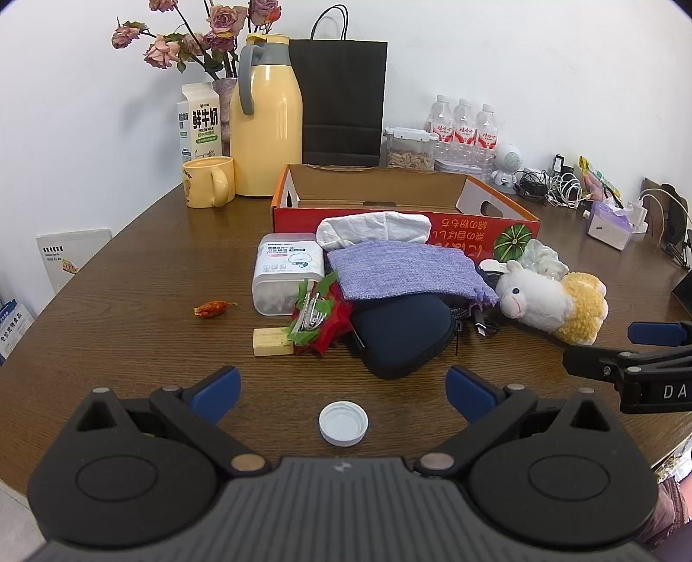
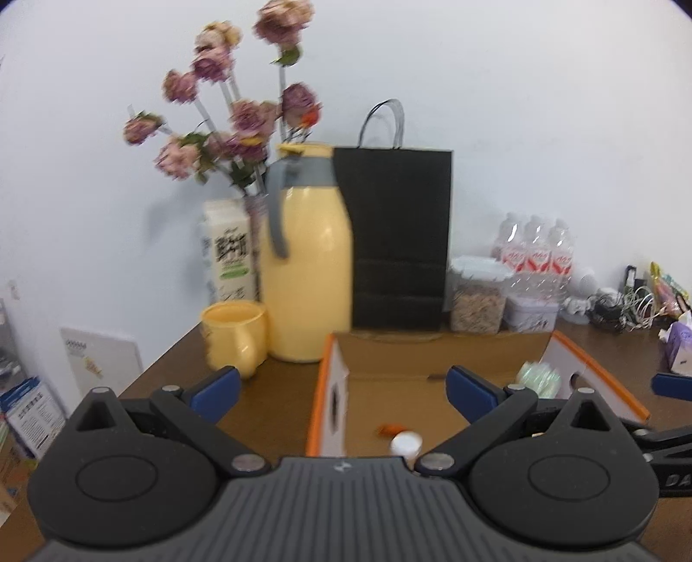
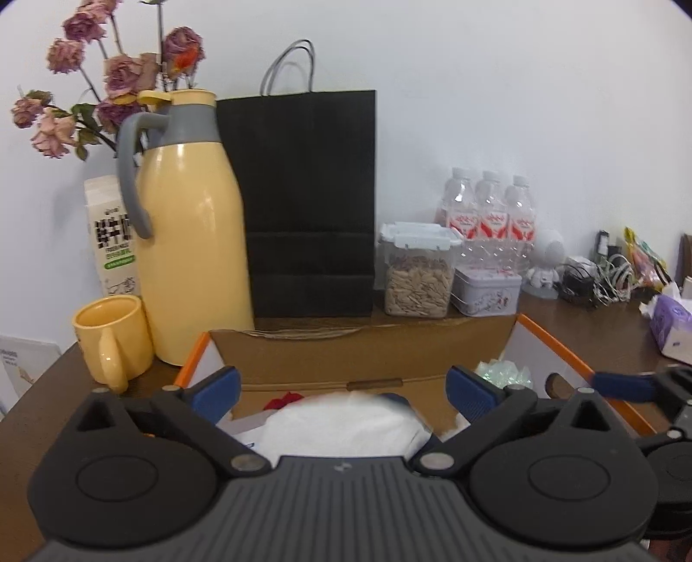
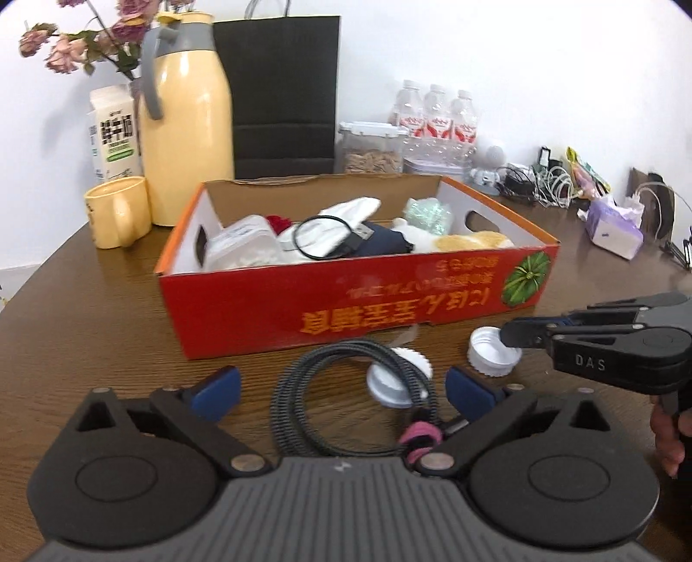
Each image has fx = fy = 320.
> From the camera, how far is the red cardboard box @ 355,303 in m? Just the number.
0.214
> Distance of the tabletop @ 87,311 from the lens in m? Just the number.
0.241
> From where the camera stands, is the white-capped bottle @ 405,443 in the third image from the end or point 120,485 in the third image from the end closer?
point 120,485 in the third image from the end
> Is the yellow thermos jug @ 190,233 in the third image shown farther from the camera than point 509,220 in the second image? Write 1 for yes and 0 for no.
0
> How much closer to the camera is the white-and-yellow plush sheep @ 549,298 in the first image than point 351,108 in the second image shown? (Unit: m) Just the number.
0.339
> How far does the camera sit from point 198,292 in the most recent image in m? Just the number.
0.177
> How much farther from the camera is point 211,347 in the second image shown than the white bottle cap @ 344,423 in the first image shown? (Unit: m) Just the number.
0.235
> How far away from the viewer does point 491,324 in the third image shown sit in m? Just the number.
0.317
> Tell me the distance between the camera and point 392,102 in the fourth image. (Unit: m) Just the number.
0.593
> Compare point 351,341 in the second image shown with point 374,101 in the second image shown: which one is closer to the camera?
point 351,341 in the second image shown
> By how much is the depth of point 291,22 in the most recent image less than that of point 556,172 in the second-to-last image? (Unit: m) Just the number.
0.139
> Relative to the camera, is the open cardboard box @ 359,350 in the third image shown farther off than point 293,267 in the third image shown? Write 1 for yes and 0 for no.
0
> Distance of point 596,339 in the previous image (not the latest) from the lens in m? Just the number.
0.389
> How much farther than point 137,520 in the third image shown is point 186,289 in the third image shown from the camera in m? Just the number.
0.277
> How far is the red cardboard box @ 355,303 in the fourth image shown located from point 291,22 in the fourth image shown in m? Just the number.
0.492
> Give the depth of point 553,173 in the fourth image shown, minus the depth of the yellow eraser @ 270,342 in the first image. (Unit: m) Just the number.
0.415
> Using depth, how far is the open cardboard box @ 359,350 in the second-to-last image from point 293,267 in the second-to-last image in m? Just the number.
0.196
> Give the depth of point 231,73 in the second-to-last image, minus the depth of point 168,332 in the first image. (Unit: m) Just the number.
0.190
